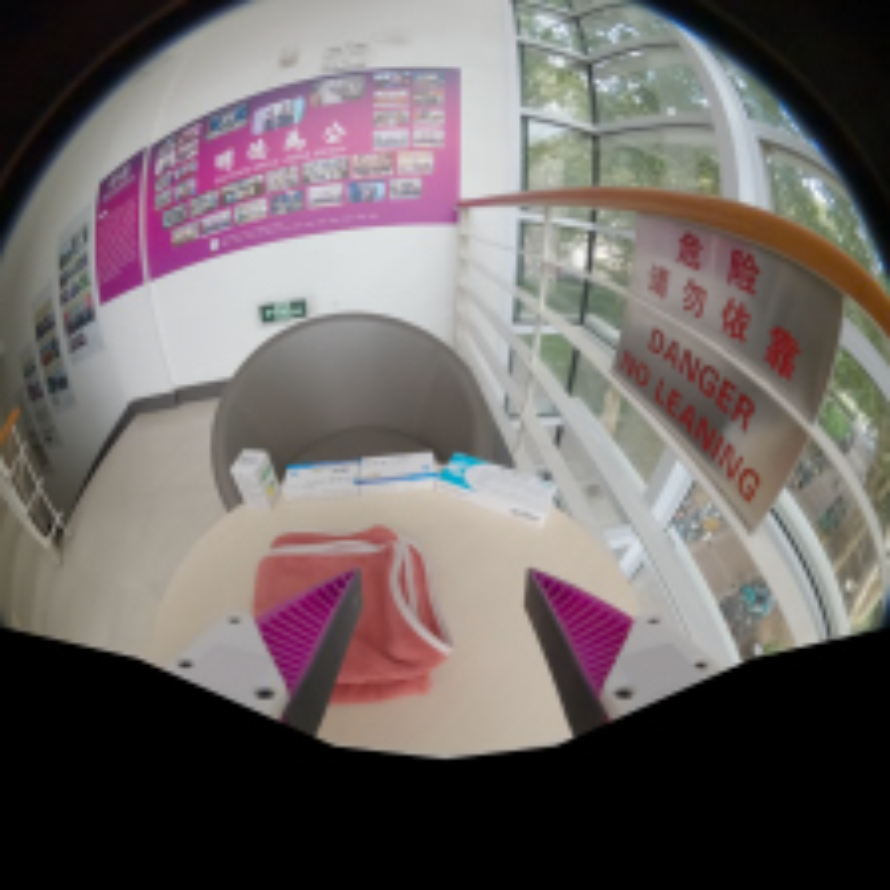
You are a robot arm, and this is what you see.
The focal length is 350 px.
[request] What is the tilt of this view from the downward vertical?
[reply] about 53 deg
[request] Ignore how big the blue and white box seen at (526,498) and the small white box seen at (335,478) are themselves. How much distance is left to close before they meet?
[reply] about 108 mm
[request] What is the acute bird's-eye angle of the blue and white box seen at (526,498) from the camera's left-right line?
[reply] about 26 deg
